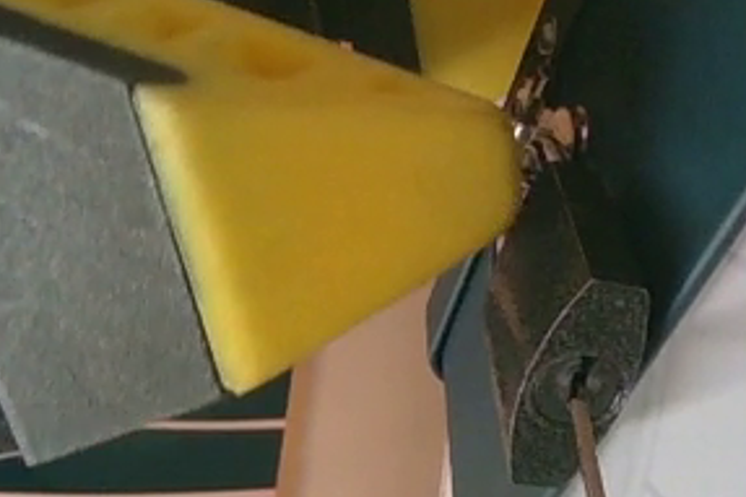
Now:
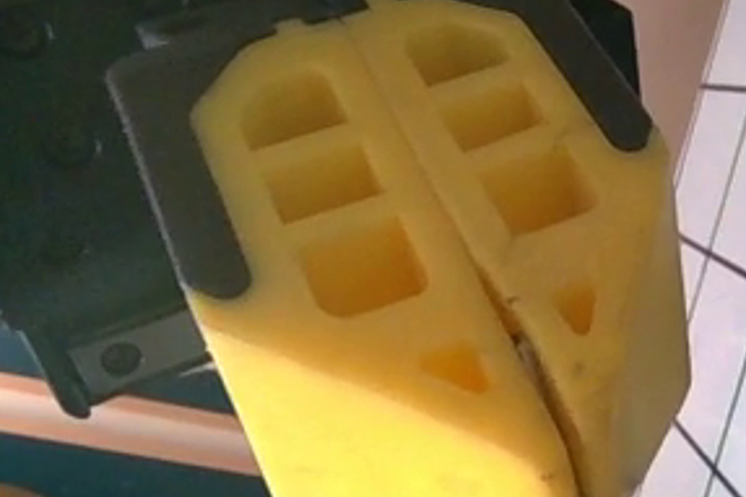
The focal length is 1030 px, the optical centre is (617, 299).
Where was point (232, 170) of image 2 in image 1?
moved
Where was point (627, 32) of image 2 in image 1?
hidden
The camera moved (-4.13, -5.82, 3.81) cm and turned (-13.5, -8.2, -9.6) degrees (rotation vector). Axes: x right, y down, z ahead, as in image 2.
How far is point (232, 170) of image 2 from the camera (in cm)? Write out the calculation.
Match in image 1: it moved, so can't triangulate
Estimated depth: about 10.3 cm
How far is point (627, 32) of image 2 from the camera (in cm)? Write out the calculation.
Match in image 1: hidden, so can't triangulate
Estimated depth: about 16.6 cm
